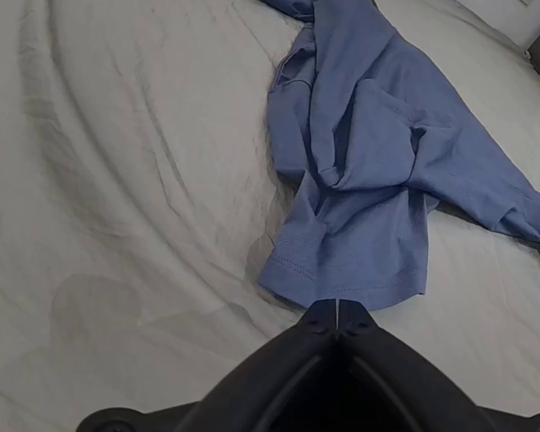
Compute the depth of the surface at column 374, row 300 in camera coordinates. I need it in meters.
Approx. 0.209 m
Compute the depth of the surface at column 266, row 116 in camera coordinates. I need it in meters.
Approx. 0.280 m
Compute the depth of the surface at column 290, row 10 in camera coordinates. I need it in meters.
Approx. 0.385 m
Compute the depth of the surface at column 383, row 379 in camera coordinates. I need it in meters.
Approx. 0.070 m
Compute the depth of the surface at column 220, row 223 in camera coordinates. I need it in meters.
Approx. 0.217 m
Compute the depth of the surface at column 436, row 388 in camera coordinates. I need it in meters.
Approx. 0.062 m
